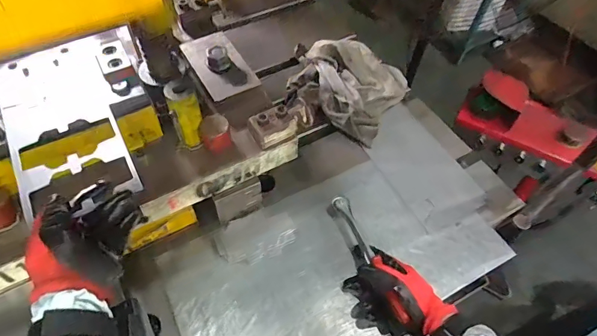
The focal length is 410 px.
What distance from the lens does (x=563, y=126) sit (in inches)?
43.62

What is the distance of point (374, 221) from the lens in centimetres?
67.0

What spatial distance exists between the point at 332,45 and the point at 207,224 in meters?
0.435

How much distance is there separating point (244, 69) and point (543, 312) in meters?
1.667

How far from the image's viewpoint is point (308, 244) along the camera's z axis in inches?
25.46

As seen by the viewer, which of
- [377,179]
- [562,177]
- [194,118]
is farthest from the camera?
[562,177]

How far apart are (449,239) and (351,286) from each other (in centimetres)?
18.4

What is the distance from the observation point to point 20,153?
47.4 cm

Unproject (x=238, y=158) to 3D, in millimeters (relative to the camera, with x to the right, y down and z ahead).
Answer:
(-88, -15, 593)

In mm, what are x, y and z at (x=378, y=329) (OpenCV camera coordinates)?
(112, 227, 584)

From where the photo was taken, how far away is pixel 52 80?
546 millimetres

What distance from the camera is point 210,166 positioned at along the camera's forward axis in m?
0.592

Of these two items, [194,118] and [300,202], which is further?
[300,202]

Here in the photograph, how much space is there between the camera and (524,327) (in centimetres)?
172.4

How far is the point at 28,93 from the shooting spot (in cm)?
52.8

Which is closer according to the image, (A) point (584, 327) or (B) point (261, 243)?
(B) point (261, 243)

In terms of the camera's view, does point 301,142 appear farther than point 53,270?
Yes

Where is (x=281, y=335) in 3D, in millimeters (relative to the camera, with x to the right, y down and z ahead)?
(-24, 234, 579)

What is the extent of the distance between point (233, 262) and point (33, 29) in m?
0.483

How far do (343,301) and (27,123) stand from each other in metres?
0.484

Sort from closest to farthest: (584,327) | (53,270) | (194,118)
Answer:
(53,270)
(194,118)
(584,327)

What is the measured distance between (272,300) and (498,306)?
4.898ft

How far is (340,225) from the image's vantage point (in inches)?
26.45
